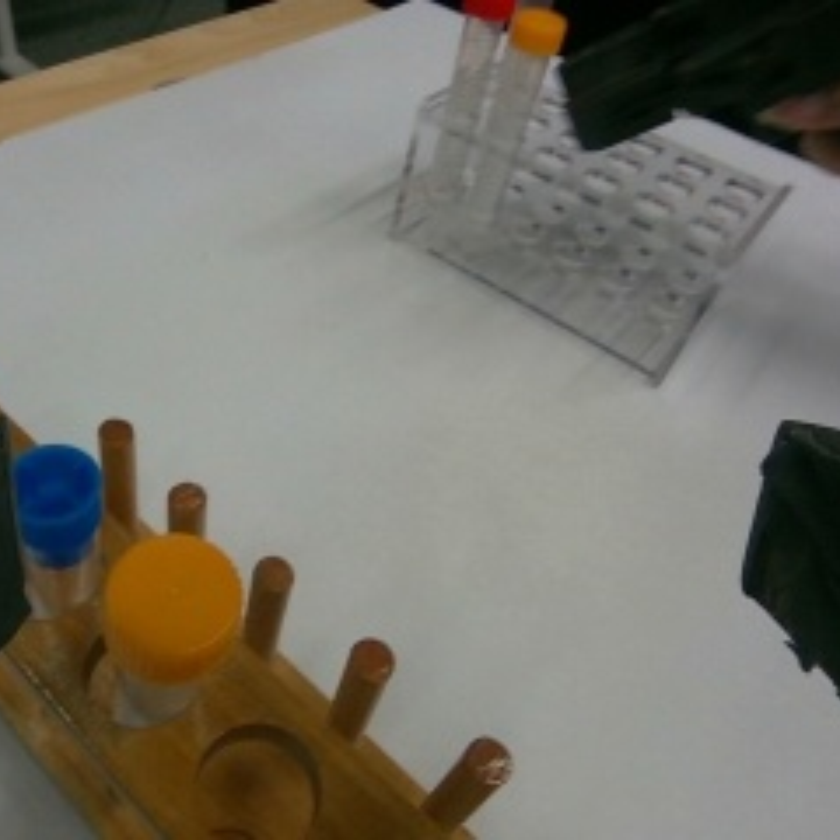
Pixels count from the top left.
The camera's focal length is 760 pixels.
[request] After a pan to centre the blue cap at <57, 470> that goes twice as far as needed, on which side of centre does the blue cap at <57, 470> end up, left or right?
[reply] right
[request] Looking at a transparency of this image from its reverse side, is the blue cap at <57, 470> to the right or left?
[reply] right
